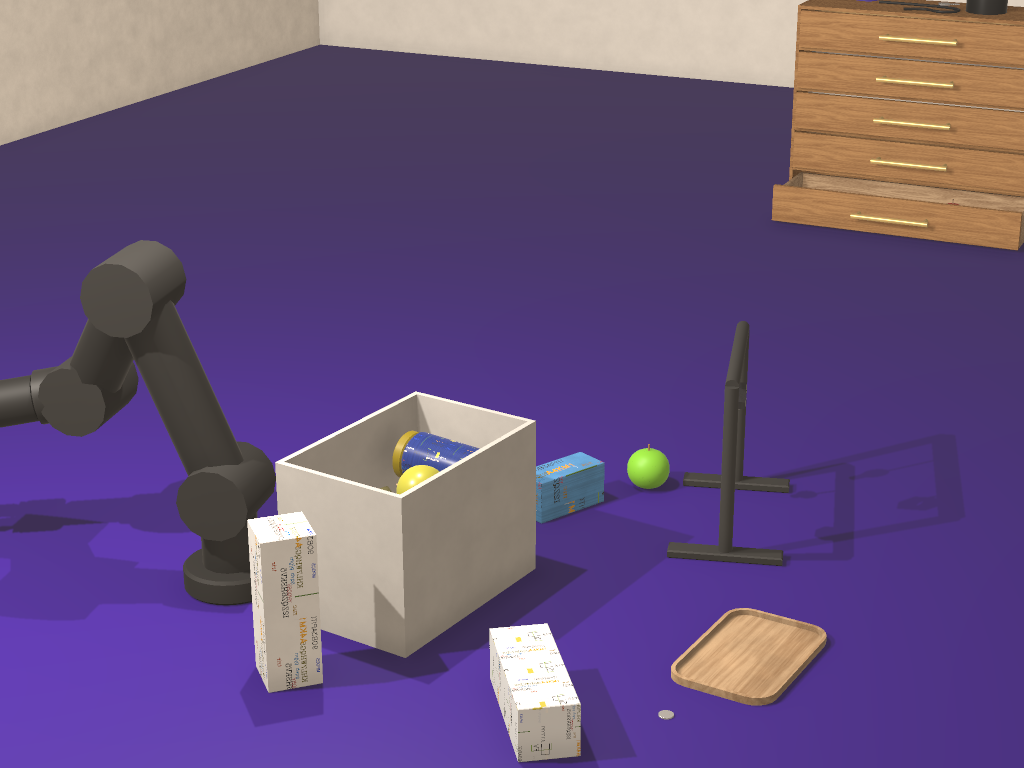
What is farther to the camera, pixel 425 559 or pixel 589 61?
pixel 589 61

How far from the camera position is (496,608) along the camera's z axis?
243.7 cm

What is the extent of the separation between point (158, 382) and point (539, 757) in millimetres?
708

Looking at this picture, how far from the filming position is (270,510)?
8.950 feet

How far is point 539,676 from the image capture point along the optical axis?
6.998 ft

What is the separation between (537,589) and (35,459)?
0.907m

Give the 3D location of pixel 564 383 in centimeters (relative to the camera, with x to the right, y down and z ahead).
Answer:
(9.2, -0.1, 321.8)

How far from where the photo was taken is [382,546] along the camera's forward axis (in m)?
2.278

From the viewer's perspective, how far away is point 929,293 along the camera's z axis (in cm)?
368.4

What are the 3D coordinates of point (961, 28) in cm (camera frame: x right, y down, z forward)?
(96.8, -76.6, 396.9)

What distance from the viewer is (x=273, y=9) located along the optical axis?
595.8 centimetres

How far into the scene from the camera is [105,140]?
4941mm

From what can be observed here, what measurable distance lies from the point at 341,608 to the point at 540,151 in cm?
263.2

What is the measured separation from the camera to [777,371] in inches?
128.76

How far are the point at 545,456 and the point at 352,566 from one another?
659 millimetres

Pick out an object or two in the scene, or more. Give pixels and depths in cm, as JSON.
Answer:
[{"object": "box", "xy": [285, 601], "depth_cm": 220.0}]

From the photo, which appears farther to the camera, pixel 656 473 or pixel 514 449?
pixel 656 473

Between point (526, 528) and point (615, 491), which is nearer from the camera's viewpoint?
point (526, 528)
